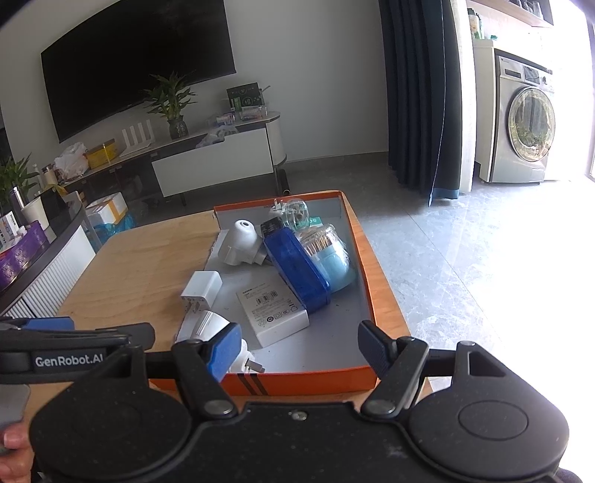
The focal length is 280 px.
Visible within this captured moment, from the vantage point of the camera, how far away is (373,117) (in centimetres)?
154.3

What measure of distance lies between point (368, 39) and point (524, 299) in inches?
61.57

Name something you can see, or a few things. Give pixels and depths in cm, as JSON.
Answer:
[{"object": "orange-rimmed tray", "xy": [348, 315], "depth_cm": 30.1}, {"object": "flat white box", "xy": [273, 308], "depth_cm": 29.3}, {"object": "blue case", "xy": [298, 271], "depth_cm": 28.1}, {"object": "white cube charger", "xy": [202, 286], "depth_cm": 33.8}]

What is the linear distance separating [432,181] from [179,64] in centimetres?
148.3

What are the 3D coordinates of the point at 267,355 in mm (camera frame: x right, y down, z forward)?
(-33, 97, 272)

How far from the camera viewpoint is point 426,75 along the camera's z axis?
0.922 meters

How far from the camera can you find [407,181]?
1.375 meters

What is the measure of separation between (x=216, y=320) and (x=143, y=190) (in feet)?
5.150

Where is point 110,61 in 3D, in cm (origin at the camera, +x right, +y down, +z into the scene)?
(-114.4, -121.3, 104.8)

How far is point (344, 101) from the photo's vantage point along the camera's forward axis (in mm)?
1477

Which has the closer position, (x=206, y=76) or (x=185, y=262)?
(x=185, y=262)

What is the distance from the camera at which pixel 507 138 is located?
114.3cm

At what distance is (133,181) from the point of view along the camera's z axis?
1376 mm

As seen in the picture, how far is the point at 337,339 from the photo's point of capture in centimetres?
27.9

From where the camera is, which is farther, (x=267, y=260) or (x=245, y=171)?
(x=245, y=171)

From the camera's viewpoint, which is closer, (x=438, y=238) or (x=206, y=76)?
(x=438, y=238)

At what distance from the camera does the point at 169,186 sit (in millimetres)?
1268

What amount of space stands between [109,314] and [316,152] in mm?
1598
